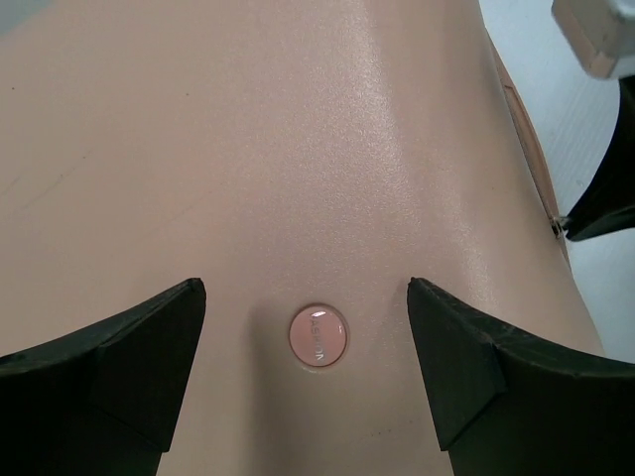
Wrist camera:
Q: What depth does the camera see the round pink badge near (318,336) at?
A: roughly 16.3 centimetres
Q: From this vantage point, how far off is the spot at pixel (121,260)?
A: roughly 19.2 centimetres
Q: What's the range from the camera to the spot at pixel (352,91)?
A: roughly 17.2 centimetres
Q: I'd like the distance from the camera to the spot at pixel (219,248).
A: roughly 17.8 centimetres
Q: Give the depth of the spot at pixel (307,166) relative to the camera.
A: roughly 17.3 centimetres
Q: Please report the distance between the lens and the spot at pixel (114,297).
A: roughly 19.1 centimetres
